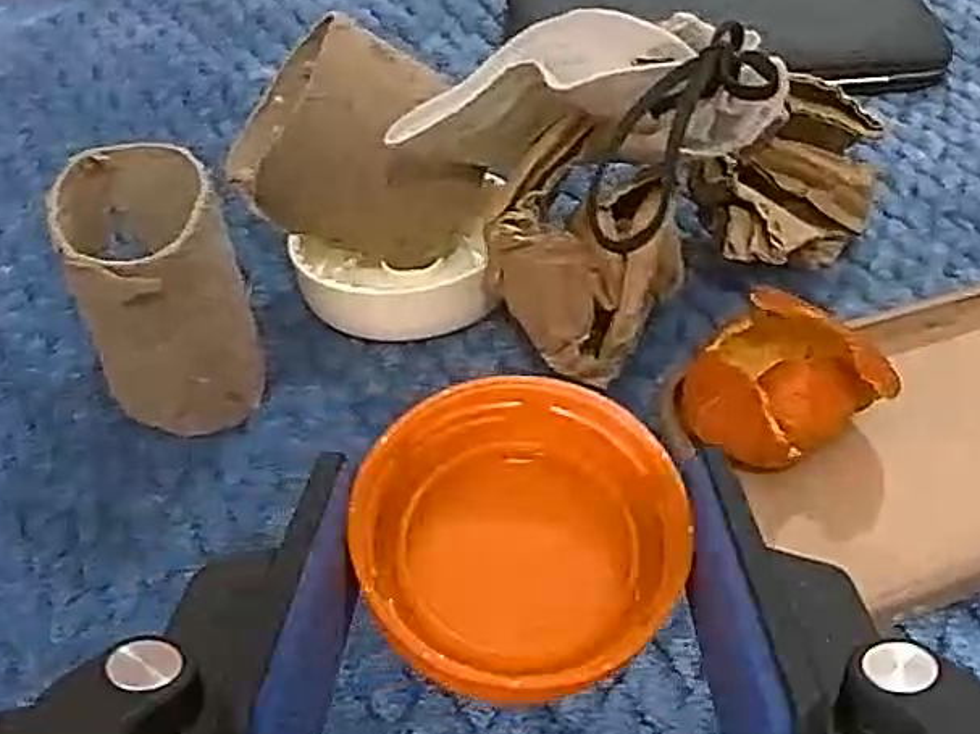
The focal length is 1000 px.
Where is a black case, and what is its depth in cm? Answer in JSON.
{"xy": [835, 15], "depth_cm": 33.7}
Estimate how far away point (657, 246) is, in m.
0.214
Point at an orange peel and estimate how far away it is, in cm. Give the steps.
Pixel: (785, 378)
Edges: (718, 329), (832, 443)
Size in pixels = sqrt((832 - 718)^2 + (443 - 329)^2) = 161 px
Real size: about 3.3 cm
Distance from the camera = focal length * real size / size in pixels = 1000 * 3.3 / 161 = 20.5 cm
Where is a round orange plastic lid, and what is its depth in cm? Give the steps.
Pixel: (517, 547)
Edges: (373, 617), (668, 456)
Size in pixels = sqrt((668 - 373)^2 + (617 - 456)^2) = 336 px
Real size: about 3.7 cm
Distance from the camera = focal length * real size / size in pixels = 1000 * 3.7 / 336 = 11.0 cm
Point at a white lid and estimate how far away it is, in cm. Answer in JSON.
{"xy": [389, 289], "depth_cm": 22.9}
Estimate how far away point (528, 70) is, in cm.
21.1
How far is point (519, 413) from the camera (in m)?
0.117
